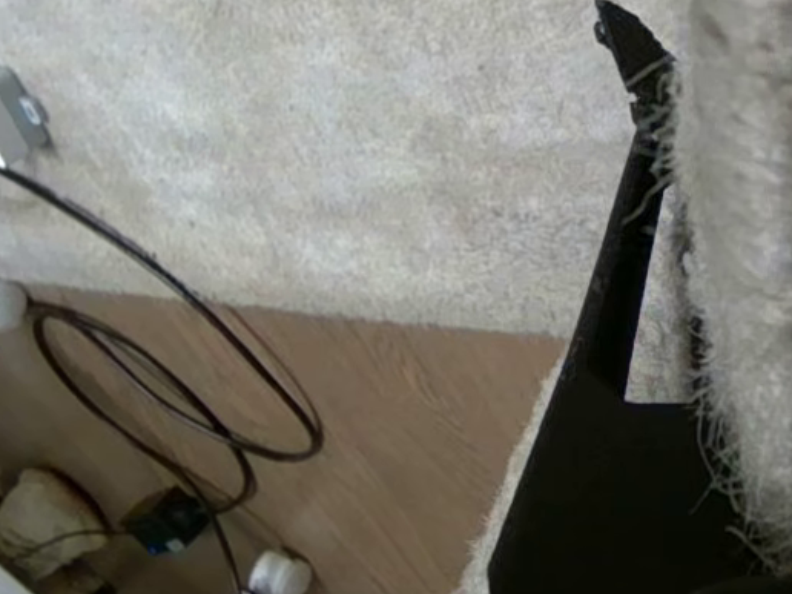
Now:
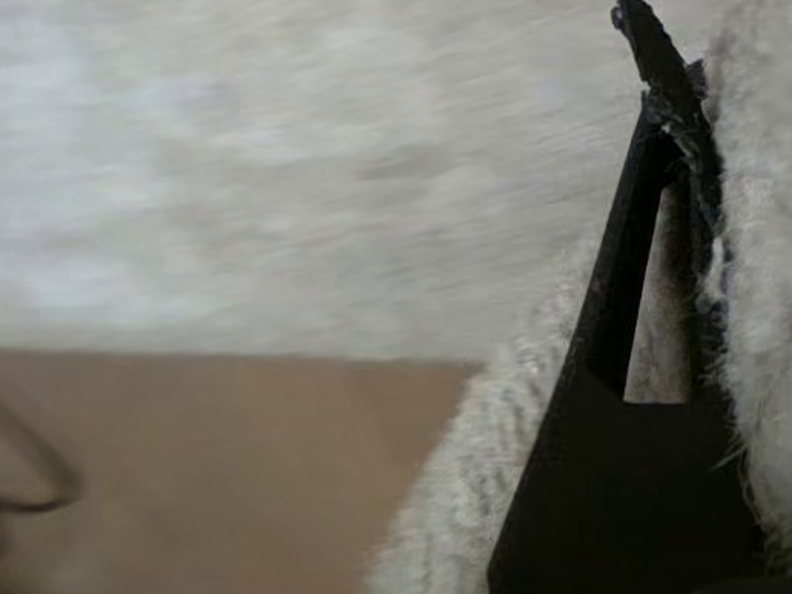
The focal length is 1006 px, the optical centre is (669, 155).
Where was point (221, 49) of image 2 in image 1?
[488, 31]
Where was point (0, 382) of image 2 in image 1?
[260, 340]
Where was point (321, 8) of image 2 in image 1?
out of view
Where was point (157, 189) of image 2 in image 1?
[417, 166]
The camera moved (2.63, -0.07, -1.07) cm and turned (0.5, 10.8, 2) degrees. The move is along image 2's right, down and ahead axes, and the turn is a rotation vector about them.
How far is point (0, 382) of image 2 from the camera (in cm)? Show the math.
Same point in image 1: (260, 340)
Lens distortion: too large to triangulate
Depth by eye ≈ 61.2 cm
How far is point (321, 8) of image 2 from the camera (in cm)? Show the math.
Same point in image 1: out of view, so can't triangulate
Depth by eye ≈ 34.2 cm
